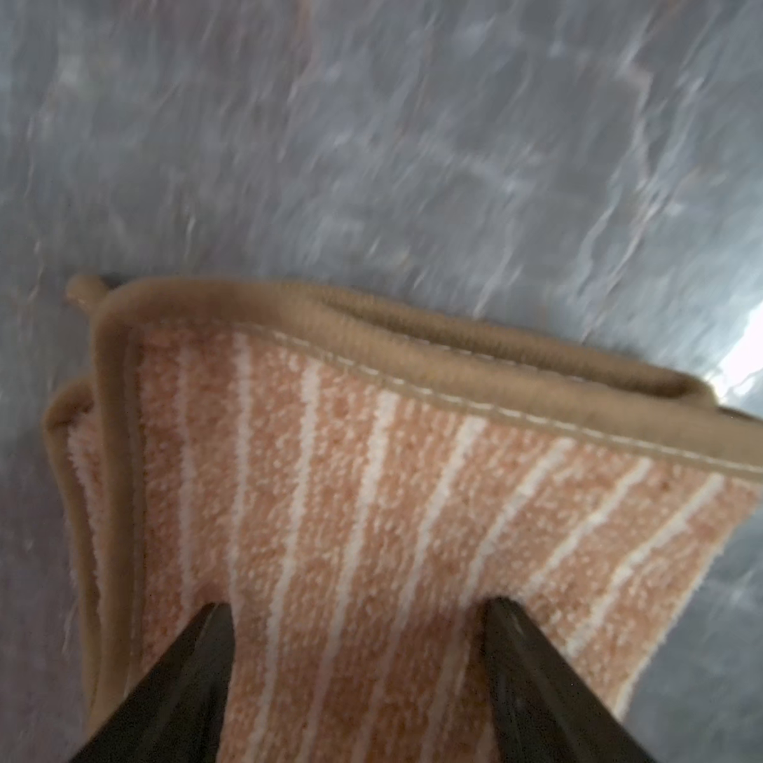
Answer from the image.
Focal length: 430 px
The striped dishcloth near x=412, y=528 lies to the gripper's right.
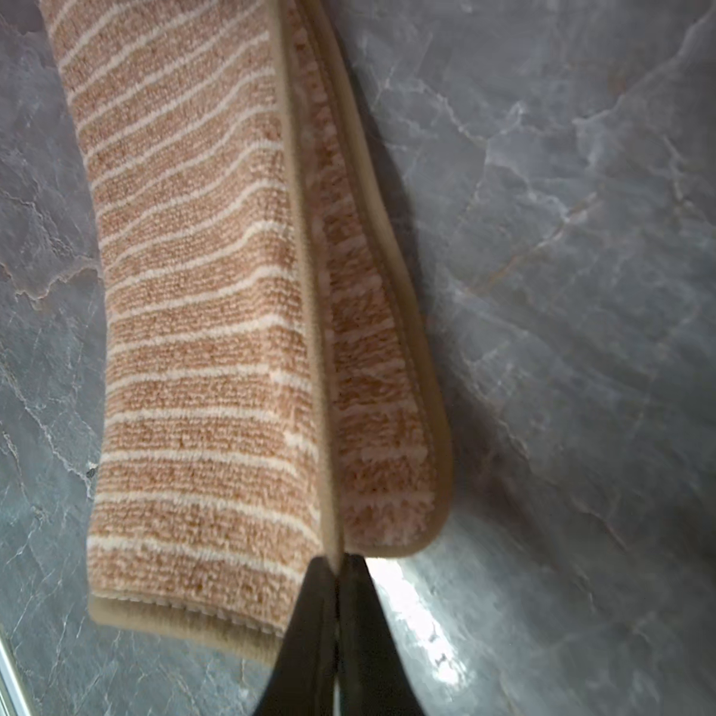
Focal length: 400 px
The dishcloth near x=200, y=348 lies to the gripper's left.
